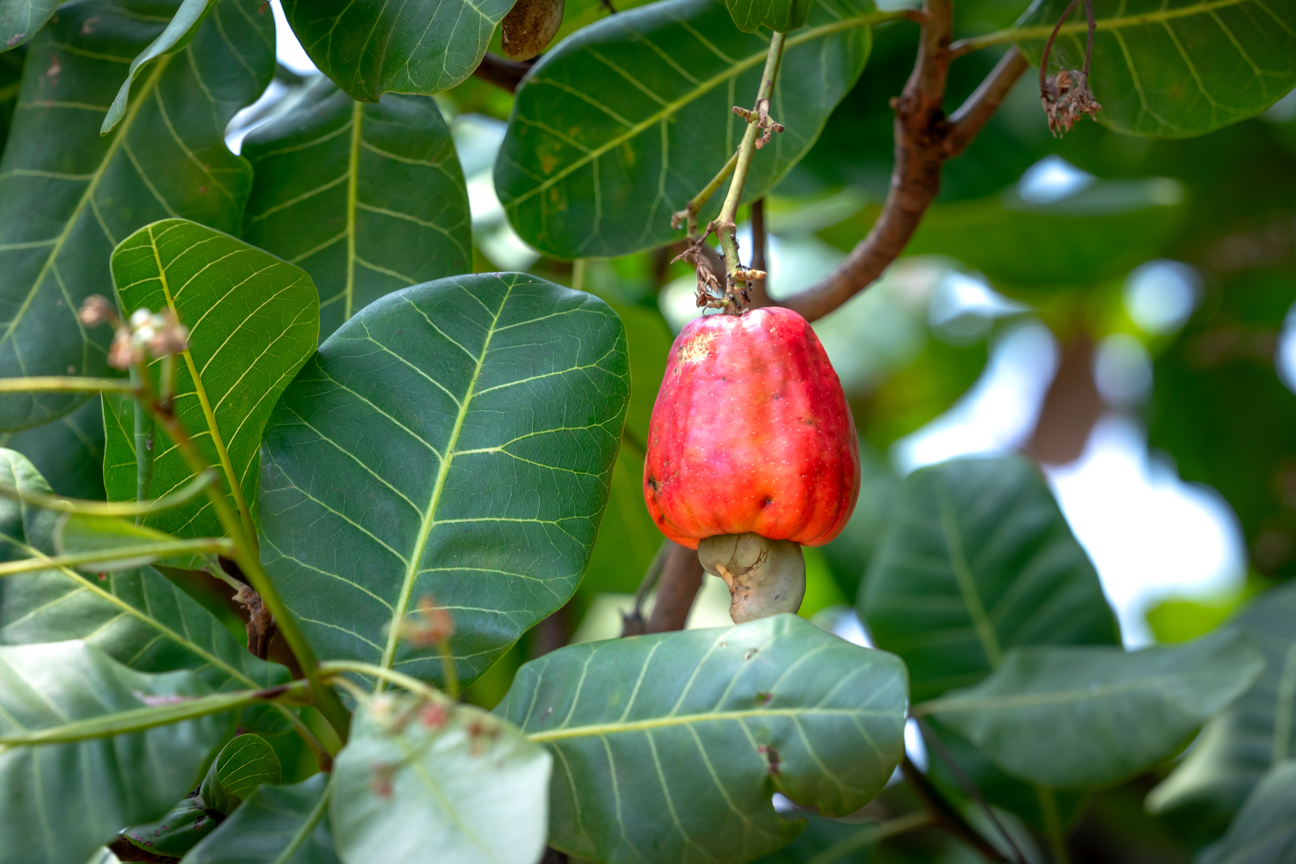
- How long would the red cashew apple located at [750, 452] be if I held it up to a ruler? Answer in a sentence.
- Based on the photo, the length of the red cashew apple located at [750, 452] is estimated at 83 mm.
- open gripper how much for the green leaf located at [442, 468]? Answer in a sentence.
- Side to side, the width of the green leaf located at [442, 468] is about 96 mm.
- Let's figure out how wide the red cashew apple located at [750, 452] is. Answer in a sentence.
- The estimated width of the red cashew apple located at [750, 452] is 58 mm.
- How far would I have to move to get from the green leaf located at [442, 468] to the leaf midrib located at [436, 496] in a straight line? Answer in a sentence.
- The straight-line distance between the green leaf located at [442, 468] and the leaf midrib located at [436, 496] is 8 mm.
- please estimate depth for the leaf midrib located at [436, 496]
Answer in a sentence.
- Measured from the camera, the leaf midrib located at [436, 496] is 464 mm away.
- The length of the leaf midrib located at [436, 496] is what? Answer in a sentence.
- A ruler laid along the leaf midrib located at [436, 496] would read about 119 mm.
